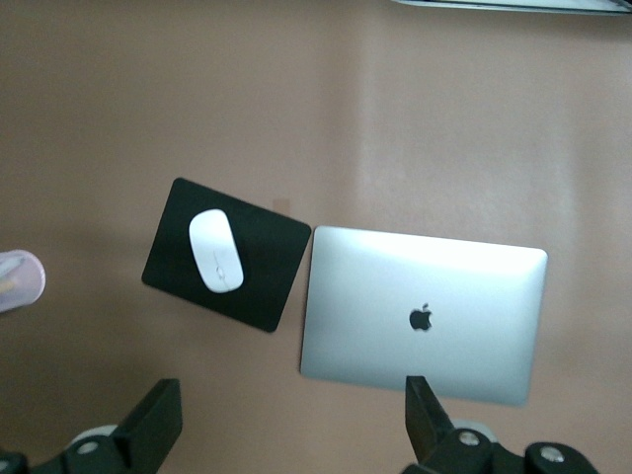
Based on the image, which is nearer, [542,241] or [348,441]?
[542,241]

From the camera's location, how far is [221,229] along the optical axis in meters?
0.515

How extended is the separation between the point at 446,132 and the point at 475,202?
99mm

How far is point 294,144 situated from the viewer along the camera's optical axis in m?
0.517

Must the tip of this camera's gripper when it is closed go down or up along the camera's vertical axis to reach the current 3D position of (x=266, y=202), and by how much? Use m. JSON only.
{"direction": "up", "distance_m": 0.115}

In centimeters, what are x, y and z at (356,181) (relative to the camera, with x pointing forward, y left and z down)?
(51.2, -5.1, -8.0)

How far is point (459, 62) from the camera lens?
49.2cm

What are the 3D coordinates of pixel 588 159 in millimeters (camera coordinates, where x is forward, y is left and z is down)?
(484, -343, -104)

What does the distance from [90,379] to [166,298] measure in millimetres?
174

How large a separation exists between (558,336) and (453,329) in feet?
0.449

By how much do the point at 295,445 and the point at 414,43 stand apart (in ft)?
1.875

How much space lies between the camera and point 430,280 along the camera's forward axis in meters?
0.506

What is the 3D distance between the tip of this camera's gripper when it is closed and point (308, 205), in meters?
0.372

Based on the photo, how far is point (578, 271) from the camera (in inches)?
19.41

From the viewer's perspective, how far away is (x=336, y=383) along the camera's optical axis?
0.530 meters

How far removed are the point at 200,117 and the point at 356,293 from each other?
323mm

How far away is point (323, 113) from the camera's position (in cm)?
51.1

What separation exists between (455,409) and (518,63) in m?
0.462

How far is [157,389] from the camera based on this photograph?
139 millimetres

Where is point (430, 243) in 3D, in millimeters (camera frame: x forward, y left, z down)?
(504, -146, 3)

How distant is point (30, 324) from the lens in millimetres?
567

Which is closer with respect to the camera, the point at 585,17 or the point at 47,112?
the point at 585,17

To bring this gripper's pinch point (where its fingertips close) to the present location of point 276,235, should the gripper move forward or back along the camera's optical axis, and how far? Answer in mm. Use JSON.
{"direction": "forward", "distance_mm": 360}

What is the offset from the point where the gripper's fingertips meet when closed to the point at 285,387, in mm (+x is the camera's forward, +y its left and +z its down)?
(372, 36, 143)
